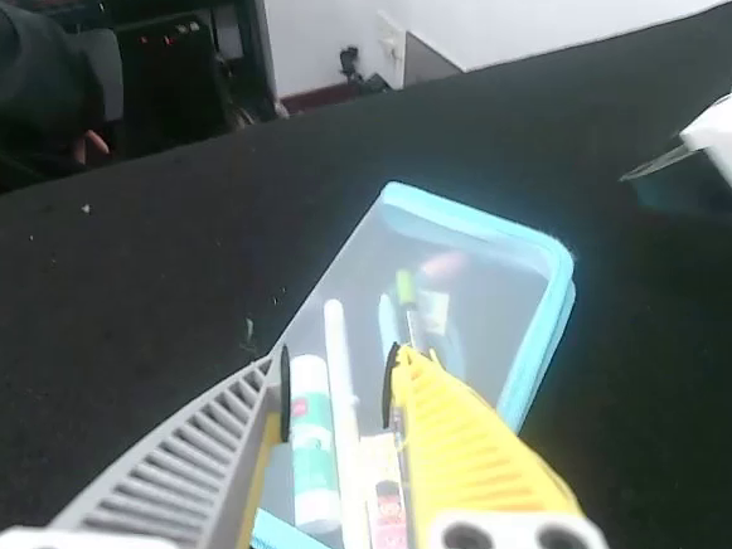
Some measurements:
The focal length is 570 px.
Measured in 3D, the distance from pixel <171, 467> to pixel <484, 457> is 50 mm.
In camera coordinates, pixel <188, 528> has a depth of 79 mm.
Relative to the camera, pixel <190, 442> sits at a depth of 95 mm.
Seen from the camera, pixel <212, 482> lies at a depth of 87 mm.
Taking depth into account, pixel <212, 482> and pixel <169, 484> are 6 mm apart.
